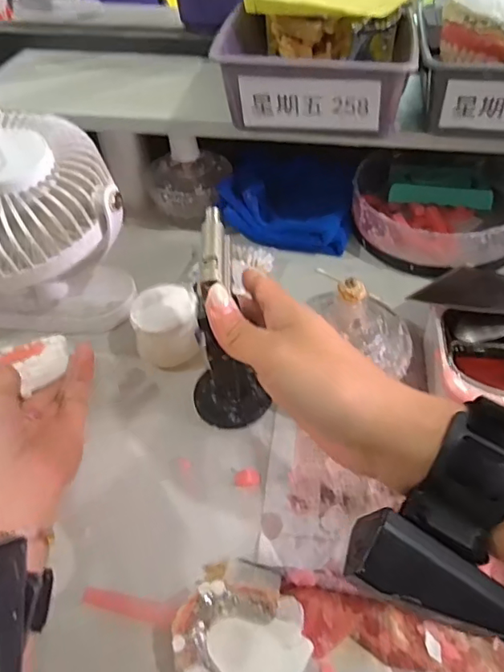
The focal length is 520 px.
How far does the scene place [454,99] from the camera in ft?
1.232

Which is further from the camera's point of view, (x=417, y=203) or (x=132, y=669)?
(x=417, y=203)

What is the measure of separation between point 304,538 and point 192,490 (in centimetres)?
8.3

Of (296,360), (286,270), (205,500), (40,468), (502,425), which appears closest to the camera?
(502,425)

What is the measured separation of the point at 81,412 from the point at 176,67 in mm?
412

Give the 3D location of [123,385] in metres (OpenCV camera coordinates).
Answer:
(-0.100, 0.035, 0.432)

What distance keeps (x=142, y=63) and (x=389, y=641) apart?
0.594 m

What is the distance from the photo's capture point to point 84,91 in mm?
557

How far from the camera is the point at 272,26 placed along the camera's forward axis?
472 millimetres

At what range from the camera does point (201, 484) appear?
379 millimetres

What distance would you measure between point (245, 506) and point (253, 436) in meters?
0.050

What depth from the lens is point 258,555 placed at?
13.47 inches

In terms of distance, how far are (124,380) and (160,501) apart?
10.7 centimetres

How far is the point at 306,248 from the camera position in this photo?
0.519 meters

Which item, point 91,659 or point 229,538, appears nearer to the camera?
point 91,659

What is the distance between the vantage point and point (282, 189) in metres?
0.564

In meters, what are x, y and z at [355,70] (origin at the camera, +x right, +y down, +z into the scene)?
(0.080, -0.206, 0.367)

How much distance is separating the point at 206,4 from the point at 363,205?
0.282 metres

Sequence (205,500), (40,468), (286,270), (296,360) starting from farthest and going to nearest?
1. (286,270)
2. (205,500)
3. (40,468)
4. (296,360)

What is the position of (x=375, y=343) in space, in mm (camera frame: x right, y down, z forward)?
(89, 2, 361)

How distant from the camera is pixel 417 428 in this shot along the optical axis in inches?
9.23

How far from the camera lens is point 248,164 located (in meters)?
0.556

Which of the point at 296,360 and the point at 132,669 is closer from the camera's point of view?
the point at 296,360
